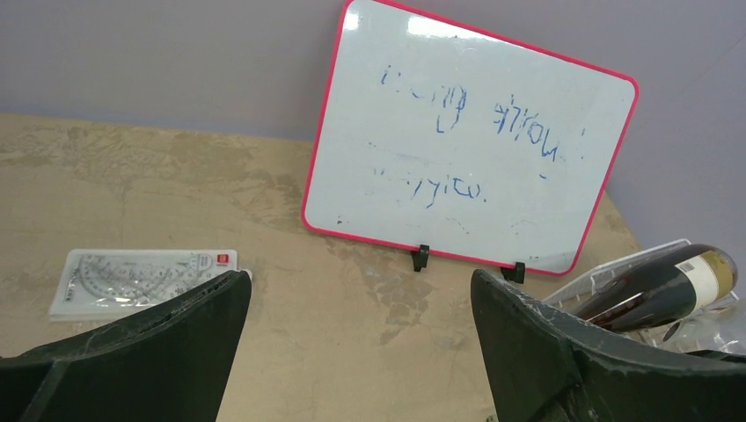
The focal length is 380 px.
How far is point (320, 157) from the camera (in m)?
0.481
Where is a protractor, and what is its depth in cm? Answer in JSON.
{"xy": [141, 277], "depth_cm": 41.8}
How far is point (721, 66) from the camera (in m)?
0.655
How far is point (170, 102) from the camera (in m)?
0.523
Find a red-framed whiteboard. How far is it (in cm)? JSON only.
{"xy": [466, 141], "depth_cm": 50.1}
